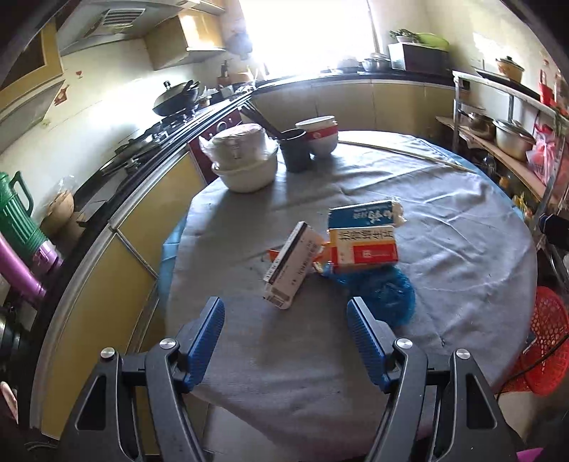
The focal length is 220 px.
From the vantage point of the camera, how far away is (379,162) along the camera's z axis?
51.7cm

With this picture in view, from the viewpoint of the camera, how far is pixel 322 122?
0.51m

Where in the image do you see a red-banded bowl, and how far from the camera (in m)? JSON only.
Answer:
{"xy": [318, 137], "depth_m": 0.523}

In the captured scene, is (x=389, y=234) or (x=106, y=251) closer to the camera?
(x=389, y=234)

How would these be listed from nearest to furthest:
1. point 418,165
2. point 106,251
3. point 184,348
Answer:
point 184,348 → point 106,251 → point 418,165

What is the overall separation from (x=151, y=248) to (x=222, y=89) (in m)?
1.56

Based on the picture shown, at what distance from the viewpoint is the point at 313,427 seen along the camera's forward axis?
0.18 m

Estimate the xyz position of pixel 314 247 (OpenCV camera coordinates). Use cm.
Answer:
(4.4, 0.5, 31.9)

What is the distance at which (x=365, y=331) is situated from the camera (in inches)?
3.44

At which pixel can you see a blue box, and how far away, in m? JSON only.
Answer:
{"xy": [361, 215], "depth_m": 0.276}

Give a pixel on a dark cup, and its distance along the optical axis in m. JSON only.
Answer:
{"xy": [295, 149], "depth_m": 0.521}

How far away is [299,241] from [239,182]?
278 millimetres

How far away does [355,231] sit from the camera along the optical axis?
0.826 ft

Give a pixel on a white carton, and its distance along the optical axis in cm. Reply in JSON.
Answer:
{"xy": [293, 265], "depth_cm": 30.6}

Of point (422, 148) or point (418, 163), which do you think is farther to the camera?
point (422, 148)

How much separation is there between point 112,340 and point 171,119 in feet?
3.66

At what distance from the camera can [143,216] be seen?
49.6 centimetres

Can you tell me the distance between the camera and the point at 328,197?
45.5 centimetres

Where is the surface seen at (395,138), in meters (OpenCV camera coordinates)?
(0.382, -0.364, 0.614)

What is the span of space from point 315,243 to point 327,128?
0.37 meters

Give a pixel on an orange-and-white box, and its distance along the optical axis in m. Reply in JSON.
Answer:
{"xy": [363, 249], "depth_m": 0.241}

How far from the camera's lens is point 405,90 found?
107.3cm
